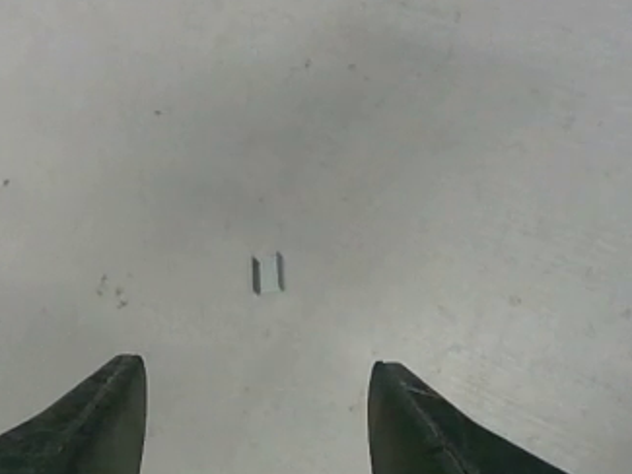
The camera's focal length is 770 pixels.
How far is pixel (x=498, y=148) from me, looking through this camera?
350 millimeters.
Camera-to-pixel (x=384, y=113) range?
374 millimeters.
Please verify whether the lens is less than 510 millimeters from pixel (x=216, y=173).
Yes.
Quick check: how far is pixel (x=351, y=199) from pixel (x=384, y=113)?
46 millimeters.
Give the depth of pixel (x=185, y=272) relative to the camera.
371 millimeters.
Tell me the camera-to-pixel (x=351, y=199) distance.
361 millimeters.
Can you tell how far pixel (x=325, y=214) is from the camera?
362 millimeters.
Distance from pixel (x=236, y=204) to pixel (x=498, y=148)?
126 millimeters.
